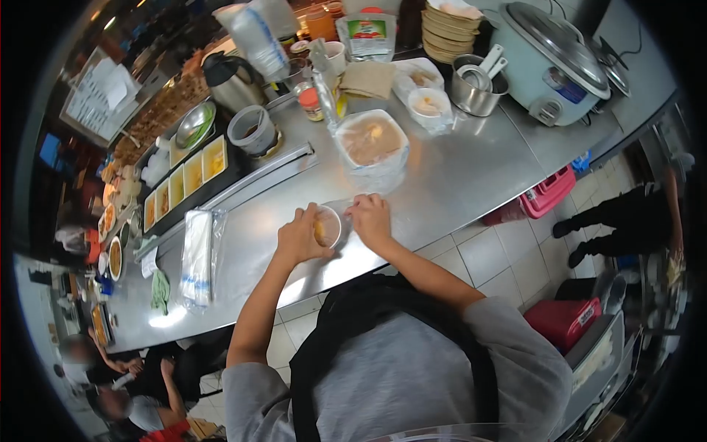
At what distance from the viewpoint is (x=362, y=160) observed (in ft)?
1.684

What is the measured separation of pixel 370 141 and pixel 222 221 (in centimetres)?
47.0

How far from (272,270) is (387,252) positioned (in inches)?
8.95

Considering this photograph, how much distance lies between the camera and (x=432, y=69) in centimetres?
54.4

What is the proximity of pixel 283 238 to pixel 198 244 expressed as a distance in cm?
36.4

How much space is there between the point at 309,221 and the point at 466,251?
1132 millimetres

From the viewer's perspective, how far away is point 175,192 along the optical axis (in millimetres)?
545

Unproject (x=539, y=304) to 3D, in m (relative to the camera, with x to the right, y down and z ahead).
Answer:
(1.410, 0.641, 1.229)

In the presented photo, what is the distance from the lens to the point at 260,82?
2.066 feet

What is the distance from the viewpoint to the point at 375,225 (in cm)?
46.2

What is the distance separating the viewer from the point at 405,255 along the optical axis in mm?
440

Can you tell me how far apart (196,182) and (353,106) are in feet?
1.839

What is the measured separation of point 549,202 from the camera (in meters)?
0.763

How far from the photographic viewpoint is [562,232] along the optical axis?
130.9 centimetres

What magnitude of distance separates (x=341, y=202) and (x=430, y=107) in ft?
1.109

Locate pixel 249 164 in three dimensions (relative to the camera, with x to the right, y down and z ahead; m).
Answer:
(-0.314, -0.167, 0.590)

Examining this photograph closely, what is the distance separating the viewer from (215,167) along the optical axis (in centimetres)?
59.1

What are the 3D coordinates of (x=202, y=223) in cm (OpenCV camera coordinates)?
(-47.2, 0.8, 57.4)
